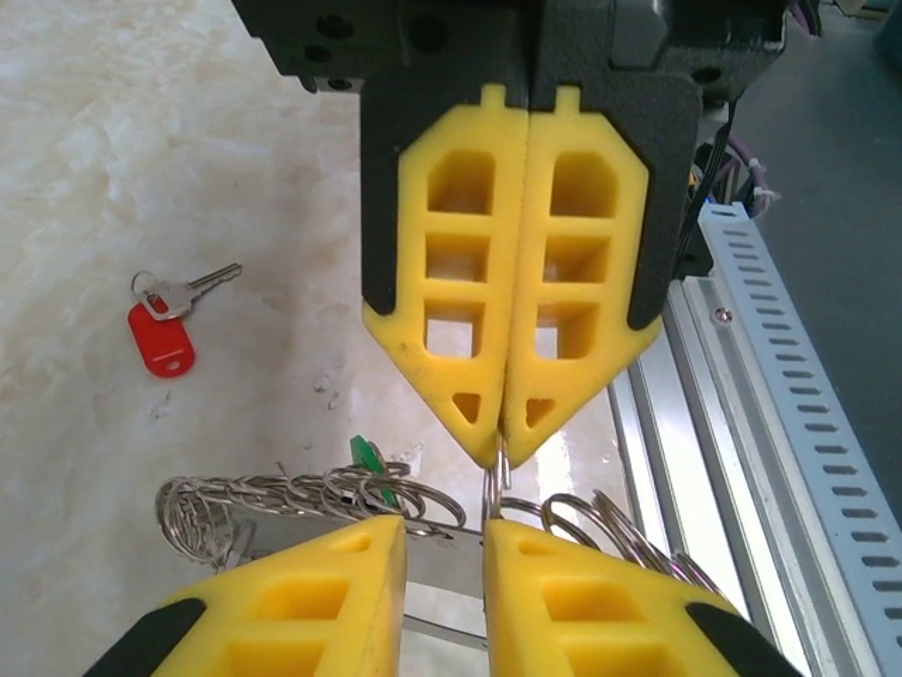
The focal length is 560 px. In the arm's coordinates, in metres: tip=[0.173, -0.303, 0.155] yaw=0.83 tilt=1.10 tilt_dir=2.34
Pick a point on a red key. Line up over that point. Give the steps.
Red key: pixel (162, 332)
Spot straight below the gripper: (399, 657)
Offset right in the image ~ -0.124 m
Offset up in the image ~ 0.135 m
Image right, in the arm's axes = (cos(yaw), sin(yaw)) = (cos(0.83), sin(0.83)) = (0.675, 0.738)
Image up, in the arm's axes = (-sin(yaw), cos(yaw)) = (-0.738, 0.675)
Move = offset right * image right + offset up * image up = -0.124 * (0.675, 0.738) + 0.135 * (-0.738, 0.675) = (-0.183, 0.000) m
Target = tip + move = (0.173, -0.303) + (-0.183, 0.000) = (-0.010, -0.303) m
Length of the move = sqrt((-0.183)**2 + 0.000**2) = 0.183 m
Lined up already (within 0.02 m)? 0.183 >= 0.02, so no
